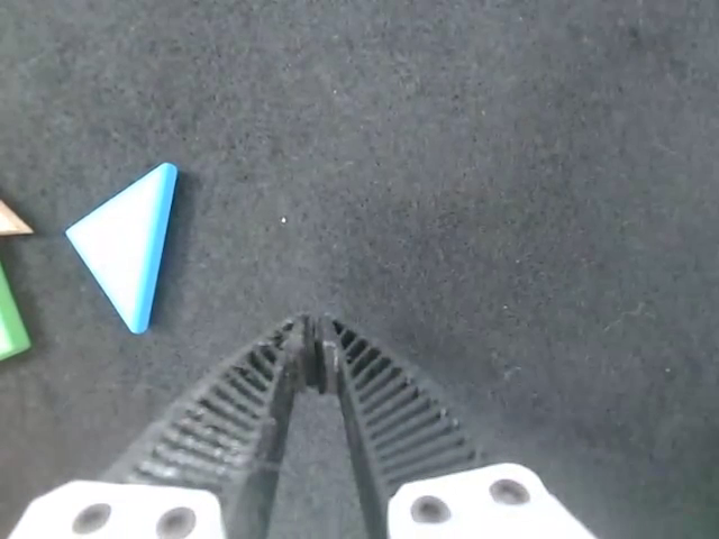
- Looking at this photo, what's the depth of the small blue triangle seen at column 124, row 241?
A) 0.140 m
B) 0.093 m
C) 0.062 m
- A
- What distance is the black tabletop seen at column 504, row 135 from the camera at?
A) 0.141 m
B) 0.440 m
C) 0.778 m
D) 0.249 m
- A
- how far apart the surface at column 586, row 339 and the black tabletop seen at column 504, row 135
A) 0.060 m
B) 0.037 m
- A
